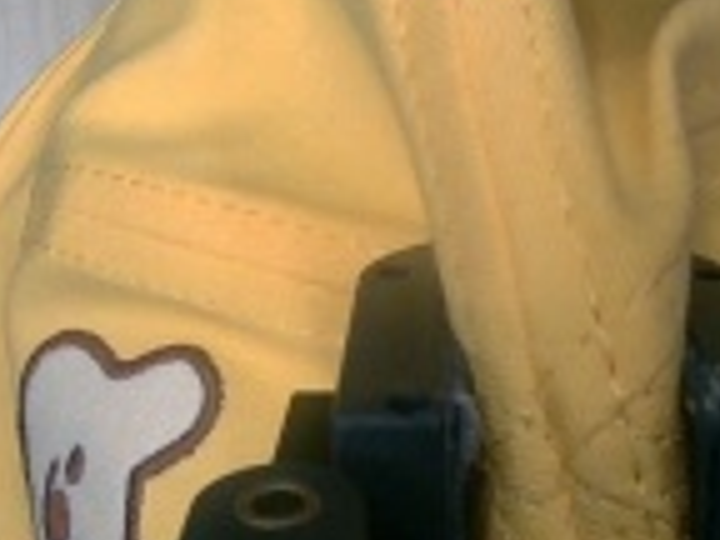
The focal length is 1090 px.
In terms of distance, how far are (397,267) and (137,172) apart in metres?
0.044

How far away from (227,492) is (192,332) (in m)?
0.058

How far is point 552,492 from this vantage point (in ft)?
0.276

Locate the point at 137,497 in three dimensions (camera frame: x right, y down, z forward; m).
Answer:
(-0.026, 0.027, 0.130)

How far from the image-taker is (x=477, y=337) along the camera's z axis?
8.8 cm

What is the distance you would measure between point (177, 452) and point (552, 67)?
66 millimetres

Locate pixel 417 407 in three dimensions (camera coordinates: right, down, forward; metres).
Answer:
(0.004, 0.010, 0.079)

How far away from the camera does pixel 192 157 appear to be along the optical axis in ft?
0.447

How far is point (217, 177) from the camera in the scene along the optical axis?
0.134 metres

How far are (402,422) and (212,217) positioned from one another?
62mm

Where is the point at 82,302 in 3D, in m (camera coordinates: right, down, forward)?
(-0.035, 0.004, 0.142)

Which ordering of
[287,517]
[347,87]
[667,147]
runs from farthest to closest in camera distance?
[347,87] > [667,147] > [287,517]

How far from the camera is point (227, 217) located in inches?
5.20

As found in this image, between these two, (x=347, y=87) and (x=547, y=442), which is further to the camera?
(x=347, y=87)

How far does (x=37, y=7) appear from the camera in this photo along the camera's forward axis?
0.425 metres

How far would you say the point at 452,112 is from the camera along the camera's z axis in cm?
9.0

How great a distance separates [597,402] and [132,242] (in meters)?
0.072

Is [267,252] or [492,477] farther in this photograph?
[267,252]

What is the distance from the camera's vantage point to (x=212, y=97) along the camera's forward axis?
0.442 ft

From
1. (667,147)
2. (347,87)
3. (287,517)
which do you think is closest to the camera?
(287,517)

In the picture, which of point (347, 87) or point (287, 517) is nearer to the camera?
point (287, 517)

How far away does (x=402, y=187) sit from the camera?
0.121m

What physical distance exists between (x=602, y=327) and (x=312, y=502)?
0.028 meters
